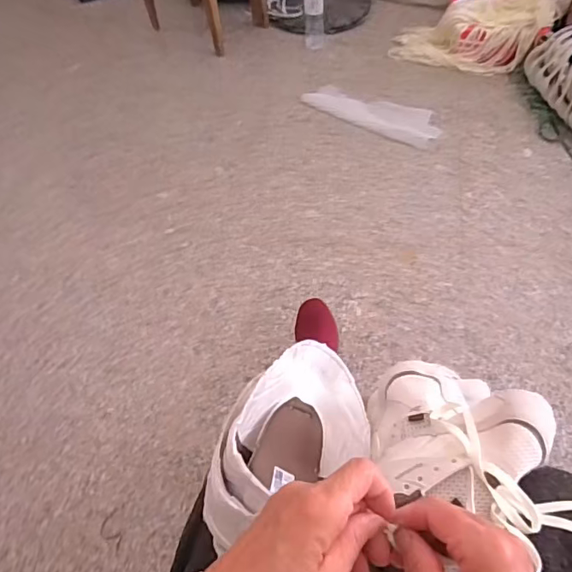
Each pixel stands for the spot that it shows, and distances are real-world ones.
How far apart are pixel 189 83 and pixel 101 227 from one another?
621 mm

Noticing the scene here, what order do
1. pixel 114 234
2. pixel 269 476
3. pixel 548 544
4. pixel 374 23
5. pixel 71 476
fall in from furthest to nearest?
pixel 374 23
pixel 114 234
pixel 71 476
pixel 269 476
pixel 548 544

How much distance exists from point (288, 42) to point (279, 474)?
5.199 ft

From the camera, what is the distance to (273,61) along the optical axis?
1.665 metres

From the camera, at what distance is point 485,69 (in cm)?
155.8

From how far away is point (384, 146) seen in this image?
1.393 metres

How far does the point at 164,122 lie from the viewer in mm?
1486

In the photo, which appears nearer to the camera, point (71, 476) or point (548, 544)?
point (548, 544)

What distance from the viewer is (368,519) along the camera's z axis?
0.292 meters

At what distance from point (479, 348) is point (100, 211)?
0.948 metres

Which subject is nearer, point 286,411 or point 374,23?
point 286,411

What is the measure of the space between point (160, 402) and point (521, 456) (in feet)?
2.394

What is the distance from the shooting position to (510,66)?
1554 millimetres

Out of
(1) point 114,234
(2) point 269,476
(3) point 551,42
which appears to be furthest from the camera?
(3) point 551,42

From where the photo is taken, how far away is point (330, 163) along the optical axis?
1.367 m

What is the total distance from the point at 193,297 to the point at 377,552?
86.6 cm

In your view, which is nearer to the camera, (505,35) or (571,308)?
(571,308)

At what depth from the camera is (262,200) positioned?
4.236ft

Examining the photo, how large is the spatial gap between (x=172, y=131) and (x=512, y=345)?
3.513ft

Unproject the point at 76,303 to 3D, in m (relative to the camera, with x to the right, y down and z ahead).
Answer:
(-0.446, 0.042, 1.109)

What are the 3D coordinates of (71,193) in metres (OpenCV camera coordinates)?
(-0.535, -0.227, 1.326)

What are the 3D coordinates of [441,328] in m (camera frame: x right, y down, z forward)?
(0.330, 0.091, 1.024)

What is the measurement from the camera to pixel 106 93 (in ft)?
5.159
